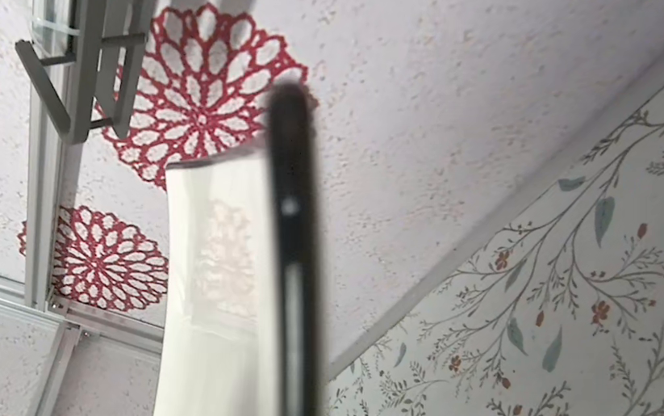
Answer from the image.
Estimate how far from the lens the spot at column 404, row 284 is. [mm]
=> approximately 666 millimetres
hey which is further back, the spot at column 223, row 132 or the spot at column 596, row 405
=> the spot at column 223, row 132
Tell me the distance from the viewpoint to the spot at column 135, row 134. [mm]
=> approximately 512 millimetres
If I drew a straight line from the spot at column 596, row 405 to the spot at column 404, row 284, how long would it be, in mm?
=> approximately 295 millimetres
